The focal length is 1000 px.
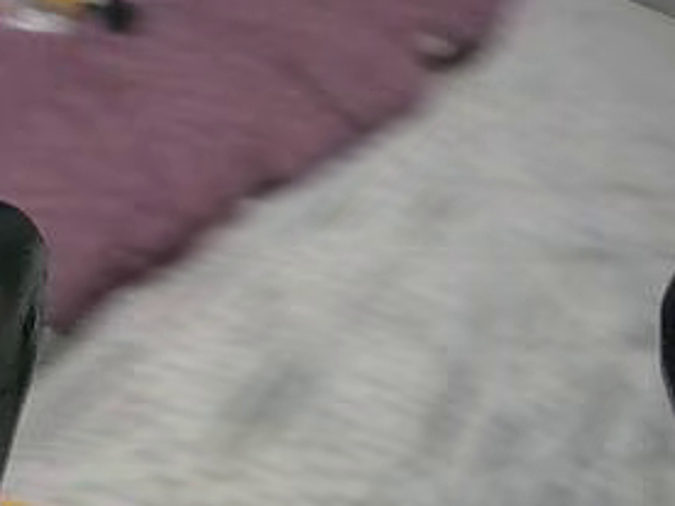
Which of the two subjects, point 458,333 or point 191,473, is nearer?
point 191,473

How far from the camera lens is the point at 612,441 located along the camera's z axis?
1.861ft

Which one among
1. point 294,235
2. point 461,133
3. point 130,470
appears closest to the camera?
point 130,470

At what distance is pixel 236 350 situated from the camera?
0.54m

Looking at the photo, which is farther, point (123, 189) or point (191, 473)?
point (123, 189)

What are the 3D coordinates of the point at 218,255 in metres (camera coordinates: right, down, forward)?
(-0.072, 0.001, 0.600)

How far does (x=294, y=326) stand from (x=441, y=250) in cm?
14.9

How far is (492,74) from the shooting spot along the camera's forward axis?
0.94 m

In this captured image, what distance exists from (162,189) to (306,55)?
0.27 metres

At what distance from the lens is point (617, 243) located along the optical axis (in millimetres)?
753

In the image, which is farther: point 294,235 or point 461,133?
point 461,133

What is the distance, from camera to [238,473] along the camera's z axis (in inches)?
18.60

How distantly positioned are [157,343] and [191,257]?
0.262 feet

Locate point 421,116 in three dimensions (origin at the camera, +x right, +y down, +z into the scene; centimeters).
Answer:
(7.0, -11.6, 83.3)

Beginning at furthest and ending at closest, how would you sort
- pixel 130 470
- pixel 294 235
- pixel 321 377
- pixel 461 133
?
pixel 461 133, pixel 294 235, pixel 321 377, pixel 130 470

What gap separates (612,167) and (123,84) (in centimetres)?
41.9

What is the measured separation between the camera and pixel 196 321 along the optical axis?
1.800ft

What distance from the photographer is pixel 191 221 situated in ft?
1.92

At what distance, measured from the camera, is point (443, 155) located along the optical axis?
78.9cm

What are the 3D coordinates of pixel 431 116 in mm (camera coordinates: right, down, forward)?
(78, -117, 838)

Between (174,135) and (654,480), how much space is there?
13.91 inches

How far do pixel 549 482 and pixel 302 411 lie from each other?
0.13 meters

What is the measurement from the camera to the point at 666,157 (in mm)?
898
